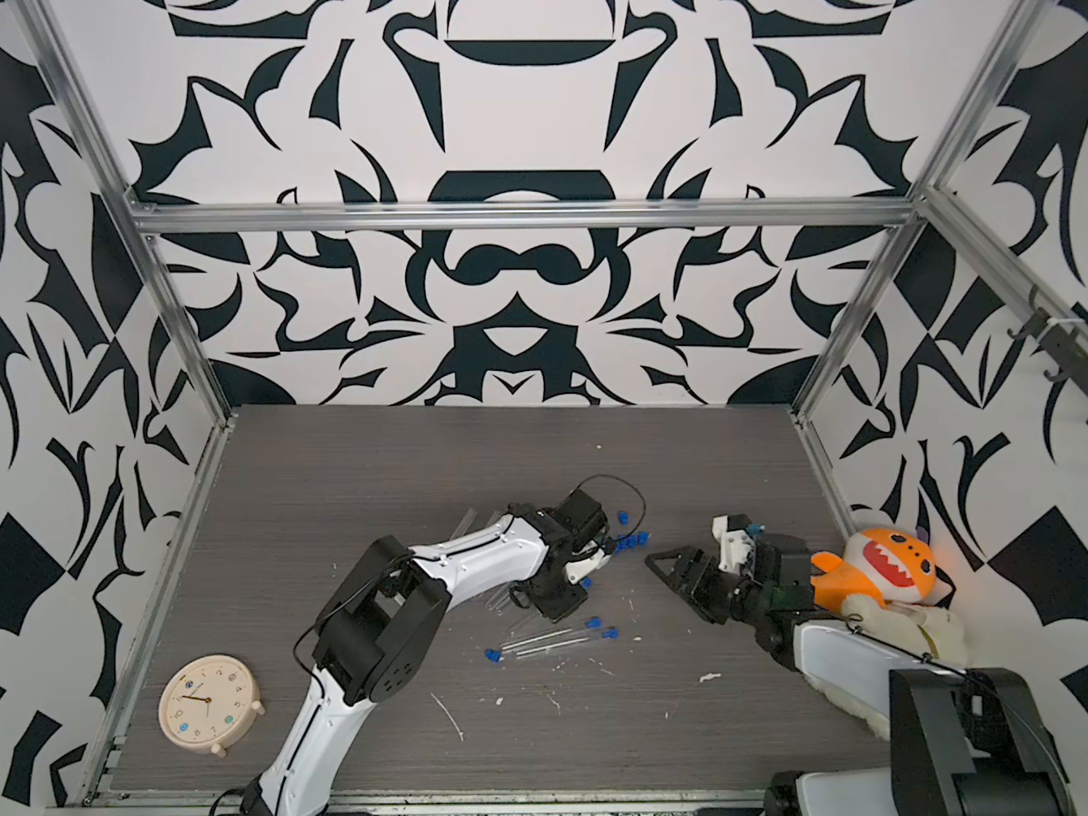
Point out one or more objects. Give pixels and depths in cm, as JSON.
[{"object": "beige round alarm clock", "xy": [210, 702], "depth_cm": 83.8}, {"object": "test tube front most", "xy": [611, 633], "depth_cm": 93.0}]
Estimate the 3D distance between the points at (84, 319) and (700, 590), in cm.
94.7
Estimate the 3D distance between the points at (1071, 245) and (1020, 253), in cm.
7.0
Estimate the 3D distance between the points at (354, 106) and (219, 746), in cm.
88.6
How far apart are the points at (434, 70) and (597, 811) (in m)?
0.99
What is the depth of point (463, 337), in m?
1.17
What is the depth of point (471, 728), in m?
0.85
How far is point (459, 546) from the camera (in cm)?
61.8
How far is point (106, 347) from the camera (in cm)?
92.5
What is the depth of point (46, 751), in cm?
77.9
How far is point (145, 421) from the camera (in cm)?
103.3
